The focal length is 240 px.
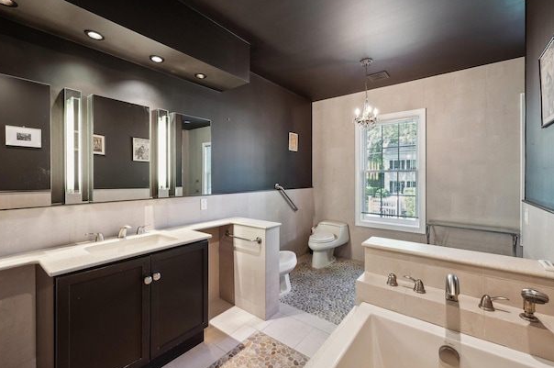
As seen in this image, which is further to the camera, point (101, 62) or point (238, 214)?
point (238, 214)

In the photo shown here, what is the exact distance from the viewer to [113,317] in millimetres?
1463

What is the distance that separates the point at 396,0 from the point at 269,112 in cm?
191

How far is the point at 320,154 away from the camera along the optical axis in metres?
4.14

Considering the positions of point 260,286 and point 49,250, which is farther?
point 260,286

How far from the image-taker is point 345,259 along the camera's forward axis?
381 centimetres

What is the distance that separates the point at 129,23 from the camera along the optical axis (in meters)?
1.59

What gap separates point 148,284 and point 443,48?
3.40 meters

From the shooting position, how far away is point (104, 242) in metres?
1.74

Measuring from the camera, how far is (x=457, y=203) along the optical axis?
2.98 m

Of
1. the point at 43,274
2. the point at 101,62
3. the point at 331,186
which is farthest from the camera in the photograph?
the point at 331,186

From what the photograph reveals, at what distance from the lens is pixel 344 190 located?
12.7 ft

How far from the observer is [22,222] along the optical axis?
1.51 m

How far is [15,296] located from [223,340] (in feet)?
4.57

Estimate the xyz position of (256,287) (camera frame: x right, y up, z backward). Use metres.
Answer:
(-0.19, -1.00, -2.31)

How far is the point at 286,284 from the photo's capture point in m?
2.76

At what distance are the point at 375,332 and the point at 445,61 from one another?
9.78 feet

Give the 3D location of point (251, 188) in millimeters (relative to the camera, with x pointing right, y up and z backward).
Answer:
(-318, -61, -3090)

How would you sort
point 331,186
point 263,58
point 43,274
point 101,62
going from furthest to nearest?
point 331,186 > point 263,58 > point 101,62 > point 43,274

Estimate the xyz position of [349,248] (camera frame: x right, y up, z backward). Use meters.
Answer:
(1.16, -1.03, -3.82)

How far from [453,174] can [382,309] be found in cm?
247

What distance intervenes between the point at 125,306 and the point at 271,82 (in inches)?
119

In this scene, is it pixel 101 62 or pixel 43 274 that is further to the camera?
pixel 101 62
